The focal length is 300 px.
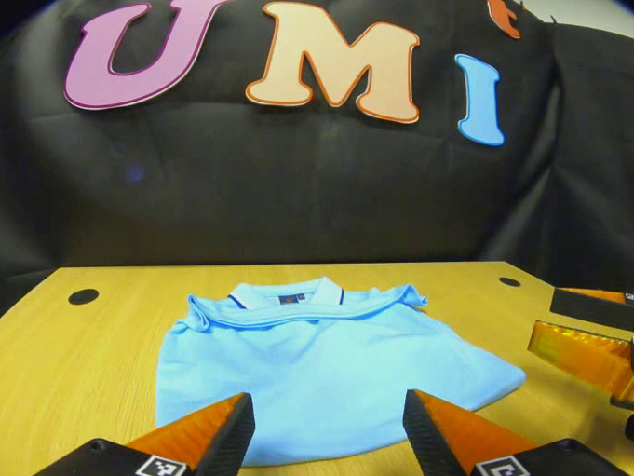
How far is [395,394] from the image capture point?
21.9cm

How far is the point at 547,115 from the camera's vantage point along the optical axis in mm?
635

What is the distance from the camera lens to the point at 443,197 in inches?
24.21

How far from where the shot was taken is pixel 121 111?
0.386 m

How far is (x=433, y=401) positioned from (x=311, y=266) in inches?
17.74

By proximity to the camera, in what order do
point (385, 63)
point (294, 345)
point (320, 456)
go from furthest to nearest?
point (385, 63)
point (294, 345)
point (320, 456)

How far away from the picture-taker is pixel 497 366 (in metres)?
0.238

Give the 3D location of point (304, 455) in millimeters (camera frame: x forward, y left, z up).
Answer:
(152, 11, -166)

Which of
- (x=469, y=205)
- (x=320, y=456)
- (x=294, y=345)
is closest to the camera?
(x=320, y=456)

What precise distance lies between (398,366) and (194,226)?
418 millimetres

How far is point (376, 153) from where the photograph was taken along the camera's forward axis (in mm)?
544

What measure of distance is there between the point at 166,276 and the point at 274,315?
242 mm

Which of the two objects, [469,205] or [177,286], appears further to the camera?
[469,205]

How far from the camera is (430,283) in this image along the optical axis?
0.500 metres

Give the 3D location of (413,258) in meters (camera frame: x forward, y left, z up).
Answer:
(0.644, -0.218, -0.049)

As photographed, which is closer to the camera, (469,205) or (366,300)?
(366,300)

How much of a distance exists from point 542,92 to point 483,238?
0.593 metres

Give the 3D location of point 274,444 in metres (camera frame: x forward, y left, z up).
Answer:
(0.159, 0.033, -0.162)

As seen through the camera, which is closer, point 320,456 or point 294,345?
point 320,456

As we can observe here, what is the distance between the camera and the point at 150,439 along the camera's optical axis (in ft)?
0.243

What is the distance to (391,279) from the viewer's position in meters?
0.509

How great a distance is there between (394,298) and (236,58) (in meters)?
0.516

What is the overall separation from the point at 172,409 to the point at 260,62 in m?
0.563
